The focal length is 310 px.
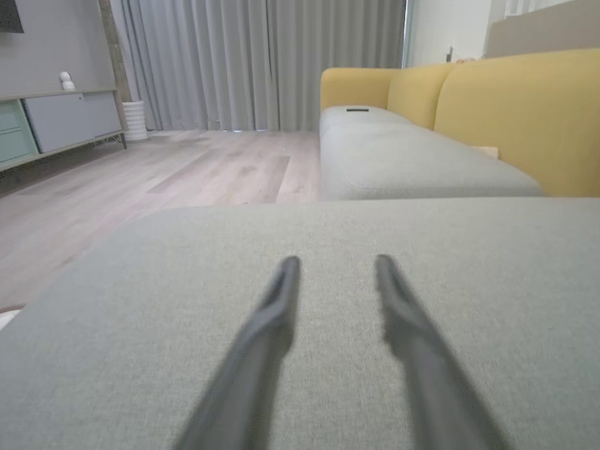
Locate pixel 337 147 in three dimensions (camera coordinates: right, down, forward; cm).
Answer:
(14.0, -29.1, 114.4)

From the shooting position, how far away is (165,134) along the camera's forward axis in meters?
3.608

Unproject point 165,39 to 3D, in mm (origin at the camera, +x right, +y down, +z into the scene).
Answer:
(-1453, -2021, 3516)

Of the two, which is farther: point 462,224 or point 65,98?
point 65,98

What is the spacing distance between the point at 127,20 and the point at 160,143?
4.865 feet

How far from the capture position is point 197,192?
1.776 m

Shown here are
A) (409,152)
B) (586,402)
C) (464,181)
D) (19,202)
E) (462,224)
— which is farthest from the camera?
(19,202)

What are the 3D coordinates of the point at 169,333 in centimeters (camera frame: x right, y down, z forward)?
(-11.1, 9.3, 26.9)

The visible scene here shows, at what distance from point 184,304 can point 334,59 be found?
12.502 ft

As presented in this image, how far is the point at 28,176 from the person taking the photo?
2.147 meters

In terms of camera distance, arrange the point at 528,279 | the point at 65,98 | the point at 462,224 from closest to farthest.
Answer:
the point at 528,279, the point at 462,224, the point at 65,98

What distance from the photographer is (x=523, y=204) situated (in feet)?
1.577

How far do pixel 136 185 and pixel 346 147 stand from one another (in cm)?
141.6

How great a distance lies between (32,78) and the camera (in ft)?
7.725

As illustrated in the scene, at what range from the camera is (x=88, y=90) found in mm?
2405

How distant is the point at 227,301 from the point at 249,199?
4.499 ft

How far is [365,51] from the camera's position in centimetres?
346.4

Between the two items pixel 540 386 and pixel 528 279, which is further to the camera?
pixel 528 279

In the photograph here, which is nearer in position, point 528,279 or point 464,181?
point 528,279

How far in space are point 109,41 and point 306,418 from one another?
12.366ft

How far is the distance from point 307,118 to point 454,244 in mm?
3712

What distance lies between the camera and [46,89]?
8.157 ft

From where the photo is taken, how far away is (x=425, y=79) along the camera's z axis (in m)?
1.792
